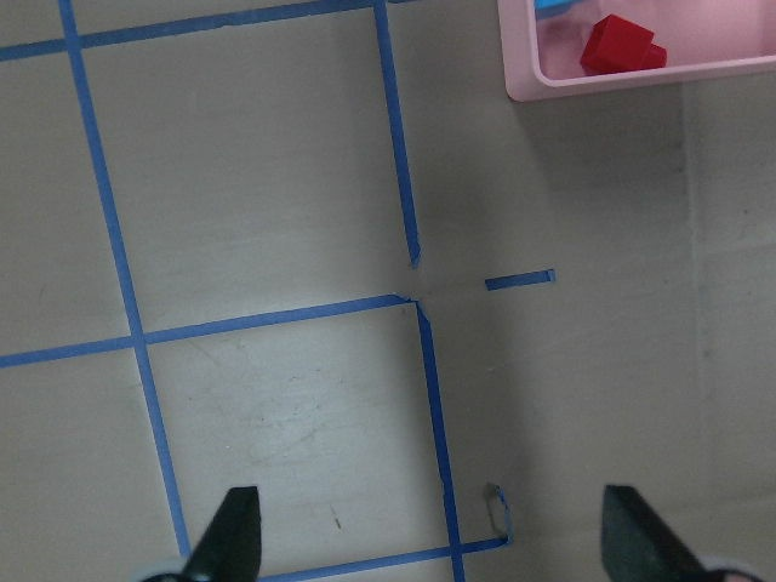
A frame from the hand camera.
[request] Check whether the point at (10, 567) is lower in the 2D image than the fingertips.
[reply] Yep
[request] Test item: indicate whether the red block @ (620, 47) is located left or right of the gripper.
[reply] right
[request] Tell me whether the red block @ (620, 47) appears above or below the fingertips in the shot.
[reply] Above
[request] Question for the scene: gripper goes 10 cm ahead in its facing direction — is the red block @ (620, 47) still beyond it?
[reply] Yep
